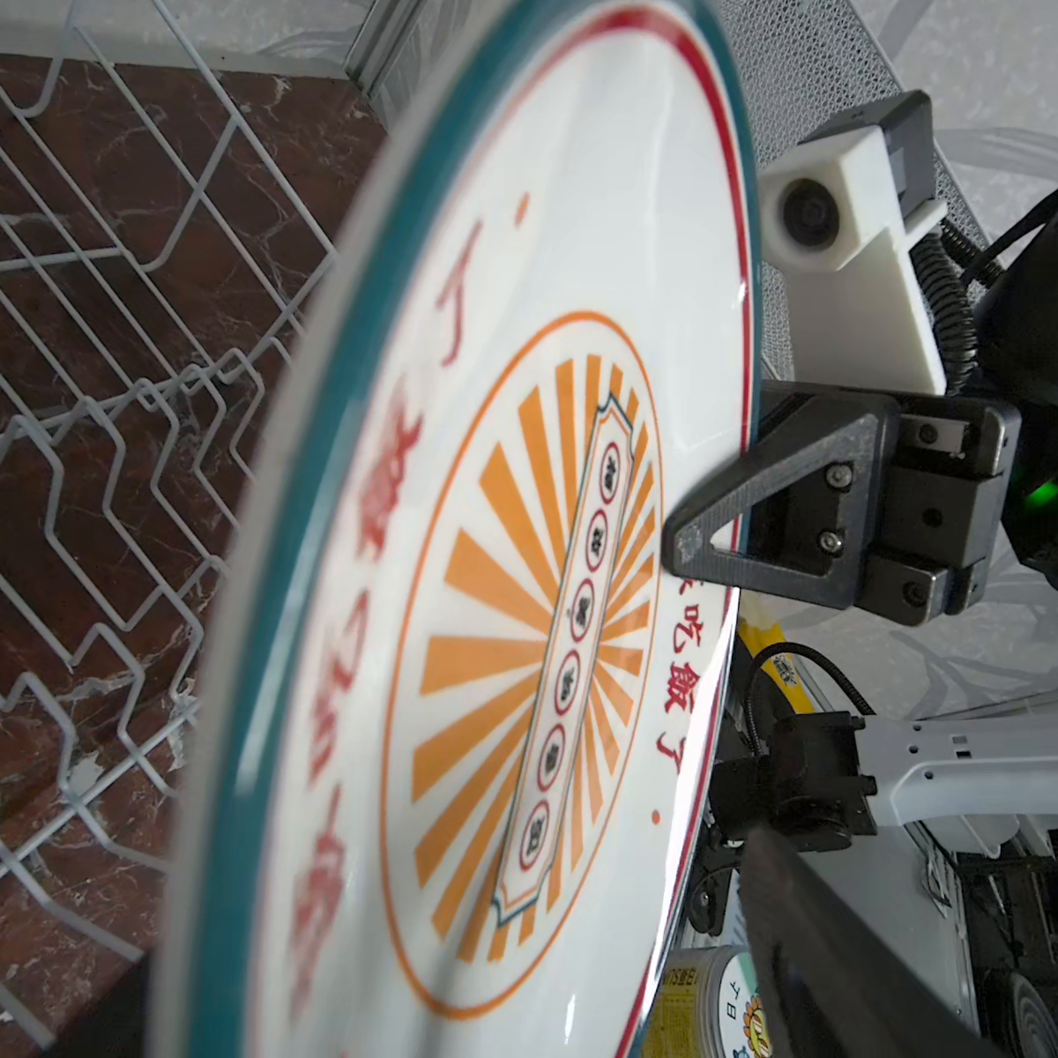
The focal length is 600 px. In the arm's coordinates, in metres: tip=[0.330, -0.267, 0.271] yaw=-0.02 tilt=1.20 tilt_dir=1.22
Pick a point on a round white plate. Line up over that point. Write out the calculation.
Round white plate: pixel (560, 134)
Where the gripper would land: (493, 873)
Gap right in the picture ~ -0.045 m, after correcting for the viewing angle (in raw pixels, the point is right of the landing spot)
Gap up in the picture ~ 0.058 m
Picture right, in the arm's axes = (cos(yaw), sin(yaw)) = (cos(-0.02), sin(-0.02)) = (1.000, -0.020)
Picture up, in the arm's axes = (-sin(yaw), cos(yaw)) = (0.020, 1.000)
Move = gap right * picture right + gap up * picture up = -0.045 * (1.000, -0.020) + 0.058 * (0.020, 1.000) = (-0.044, 0.059) m
New position = tip + move = (0.330, -0.267) + (-0.044, 0.059) = (0.286, -0.208) m
Length of the move = sqrt((-0.044)**2 + 0.059**2) = 0.074 m
Lined up already (within 0.02 m)? 0.074 >= 0.02, so no
